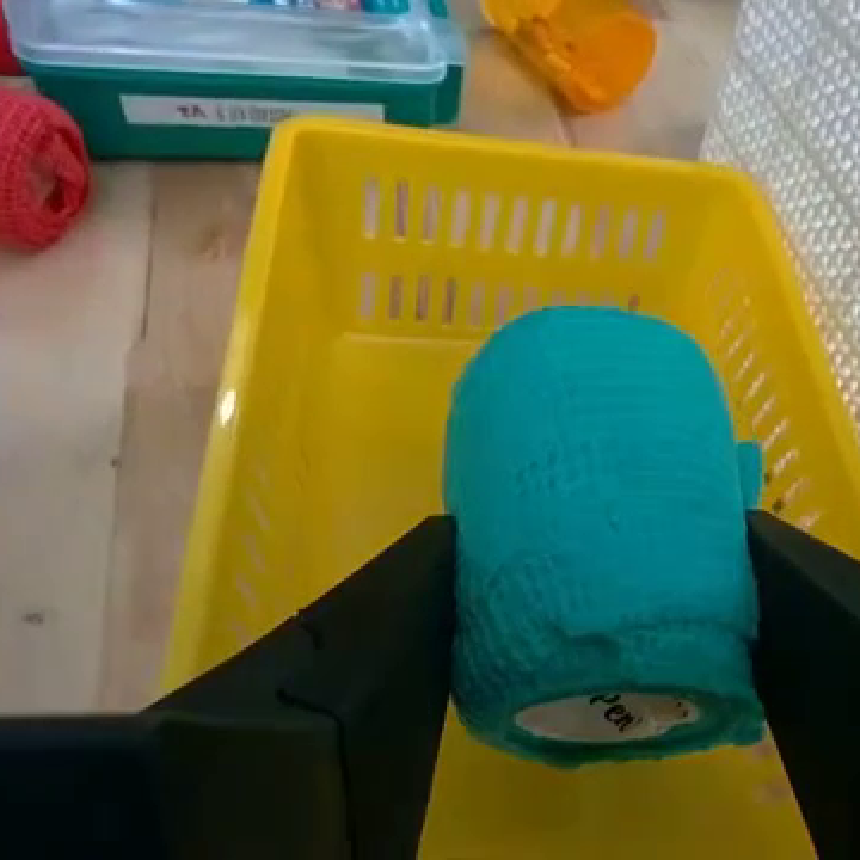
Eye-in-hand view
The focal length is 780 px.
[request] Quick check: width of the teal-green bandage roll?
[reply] Approximately 3.6 centimeters
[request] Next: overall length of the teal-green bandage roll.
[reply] Approximately 6.2 centimeters
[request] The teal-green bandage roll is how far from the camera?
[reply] Approximately 9.2 centimeters
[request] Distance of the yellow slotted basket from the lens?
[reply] Approximately 19.2 centimeters
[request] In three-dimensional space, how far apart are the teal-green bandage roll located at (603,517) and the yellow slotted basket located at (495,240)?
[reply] Approximately 11.7 centimeters
